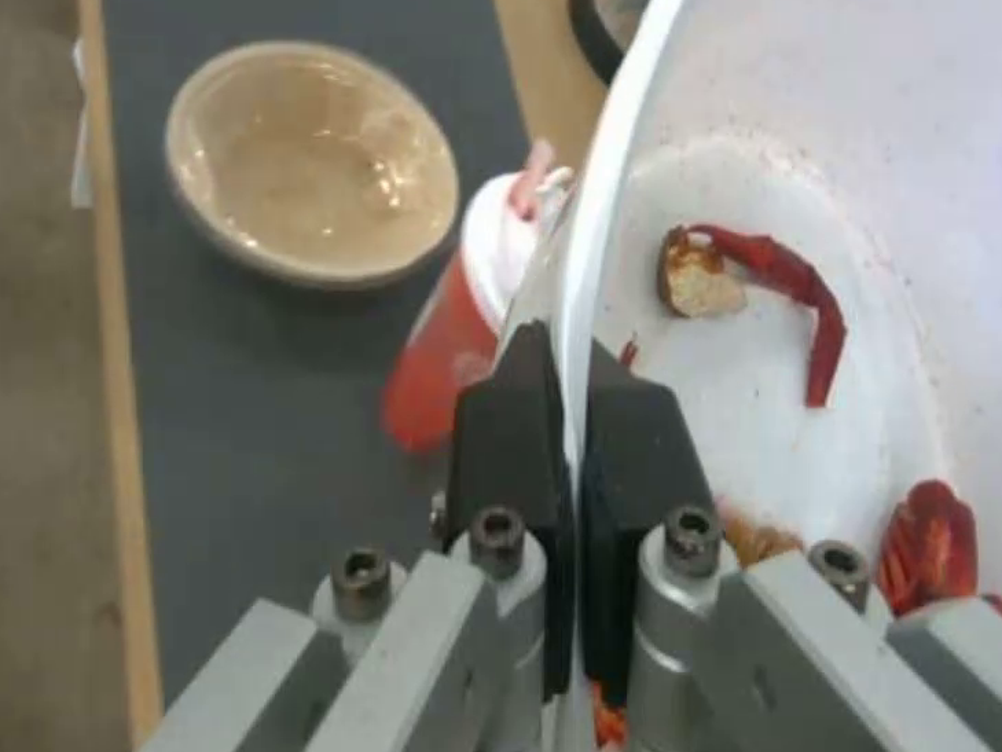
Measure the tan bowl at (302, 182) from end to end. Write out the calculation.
Actual size ~ 17.4 cm
Edge pixels: (259, 269), (364, 59)
Apparent size = sqrt((364 - 259)**2 + (269 - 59)**2) = 235 px
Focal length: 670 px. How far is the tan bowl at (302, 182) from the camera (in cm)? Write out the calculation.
Distance = focal length * actual size / apparent size = 670 * 17.4 / 235 = 49.6 cm
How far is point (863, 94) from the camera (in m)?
0.201
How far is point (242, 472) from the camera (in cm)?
45.6
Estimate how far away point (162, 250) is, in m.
0.473
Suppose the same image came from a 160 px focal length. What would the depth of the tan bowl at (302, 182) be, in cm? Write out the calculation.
Distance = focal length * actual size / apparent size = 160 * 17.4 / 235 = 11.8 cm
